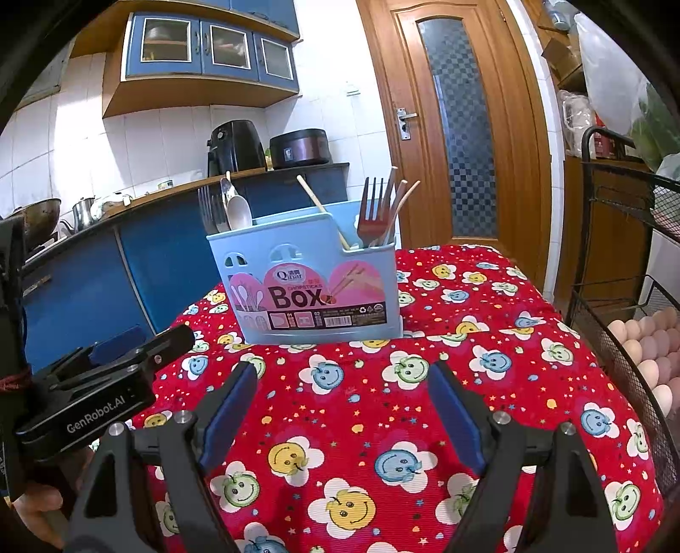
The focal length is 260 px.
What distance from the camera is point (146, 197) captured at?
1.589ft

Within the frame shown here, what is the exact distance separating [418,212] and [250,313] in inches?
50.22

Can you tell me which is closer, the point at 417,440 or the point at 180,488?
the point at 180,488

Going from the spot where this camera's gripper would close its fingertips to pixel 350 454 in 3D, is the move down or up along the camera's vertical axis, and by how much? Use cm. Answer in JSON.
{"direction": "down", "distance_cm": 7.1}

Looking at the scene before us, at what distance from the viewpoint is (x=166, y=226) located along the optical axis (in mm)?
571

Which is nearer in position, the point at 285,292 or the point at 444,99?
the point at 285,292

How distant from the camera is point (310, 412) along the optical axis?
19.2 centimetres

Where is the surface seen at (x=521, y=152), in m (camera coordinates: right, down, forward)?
(0.906, -0.714, 0.927)

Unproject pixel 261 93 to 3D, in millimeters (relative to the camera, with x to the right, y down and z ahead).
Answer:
(-457, -1149, 1105)

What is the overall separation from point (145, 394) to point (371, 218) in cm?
19.3

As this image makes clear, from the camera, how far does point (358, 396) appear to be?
20.0 centimetres

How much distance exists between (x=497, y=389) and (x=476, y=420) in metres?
0.129

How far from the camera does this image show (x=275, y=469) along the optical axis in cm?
14.6

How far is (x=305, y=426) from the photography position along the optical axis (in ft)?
0.586

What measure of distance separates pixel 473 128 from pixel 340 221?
1241mm

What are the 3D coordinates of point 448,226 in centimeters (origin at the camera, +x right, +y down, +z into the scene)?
(58.3, -37.0, 130.3)

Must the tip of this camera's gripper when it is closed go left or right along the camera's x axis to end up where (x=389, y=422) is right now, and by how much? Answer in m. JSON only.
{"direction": "right", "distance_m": 0.034}

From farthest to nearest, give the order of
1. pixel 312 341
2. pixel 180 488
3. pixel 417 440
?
pixel 312 341 > pixel 417 440 > pixel 180 488

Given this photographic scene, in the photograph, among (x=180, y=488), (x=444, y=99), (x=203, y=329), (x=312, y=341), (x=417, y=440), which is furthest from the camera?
(x=444, y=99)

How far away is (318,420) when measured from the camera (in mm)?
184

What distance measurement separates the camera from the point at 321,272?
0.236m

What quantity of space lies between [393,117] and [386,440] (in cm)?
144.6

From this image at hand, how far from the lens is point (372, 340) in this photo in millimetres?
252

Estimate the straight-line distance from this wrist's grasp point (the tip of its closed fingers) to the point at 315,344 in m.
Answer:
0.141

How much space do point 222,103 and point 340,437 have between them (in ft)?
5.411

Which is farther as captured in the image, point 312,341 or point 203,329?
point 203,329

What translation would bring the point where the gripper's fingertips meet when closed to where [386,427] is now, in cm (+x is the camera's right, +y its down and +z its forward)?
(3.1, 5.8, 3.8)
